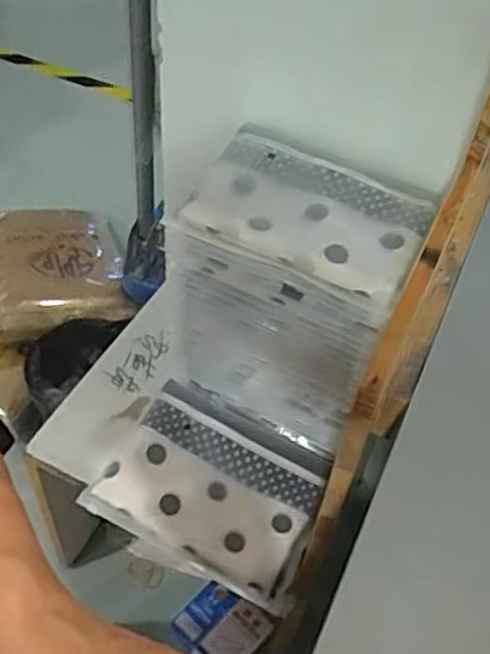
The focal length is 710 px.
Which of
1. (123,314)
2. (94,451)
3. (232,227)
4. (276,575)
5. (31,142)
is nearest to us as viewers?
(232,227)

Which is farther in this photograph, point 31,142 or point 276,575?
point 31,142

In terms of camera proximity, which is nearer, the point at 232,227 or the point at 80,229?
the point at 232,227

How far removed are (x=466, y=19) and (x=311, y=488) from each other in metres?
0.476

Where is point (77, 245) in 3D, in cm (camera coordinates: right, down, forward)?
(-30.3, -14.9, 129.4)

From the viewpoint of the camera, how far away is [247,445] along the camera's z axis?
0.771 m

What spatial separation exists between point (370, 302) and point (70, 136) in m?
1.236

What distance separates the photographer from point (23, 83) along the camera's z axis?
5.810 feet

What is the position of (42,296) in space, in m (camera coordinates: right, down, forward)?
(-0.340, -0.051, 1.211)

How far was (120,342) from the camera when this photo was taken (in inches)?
36.48

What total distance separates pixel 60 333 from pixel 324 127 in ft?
1.894

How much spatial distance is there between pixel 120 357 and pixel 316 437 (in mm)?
276

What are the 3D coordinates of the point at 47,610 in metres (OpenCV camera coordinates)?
(-0.088, 0.126, 0.327)

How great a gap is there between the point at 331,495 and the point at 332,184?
0.935 feet

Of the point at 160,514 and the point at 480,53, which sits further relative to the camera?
the point at 160,514

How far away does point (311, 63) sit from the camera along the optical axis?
69.1cm

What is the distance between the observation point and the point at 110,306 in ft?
3.966

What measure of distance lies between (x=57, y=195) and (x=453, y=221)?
124.5cm

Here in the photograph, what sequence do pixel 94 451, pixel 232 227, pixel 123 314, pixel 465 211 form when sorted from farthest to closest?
pixel 123 314, pixel 94 451, pixel 232 227, pixel 465 211

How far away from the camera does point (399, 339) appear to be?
474mm

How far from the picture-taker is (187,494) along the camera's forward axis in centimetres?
73.9

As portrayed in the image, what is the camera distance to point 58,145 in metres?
1.651

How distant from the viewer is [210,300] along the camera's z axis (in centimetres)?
70.6
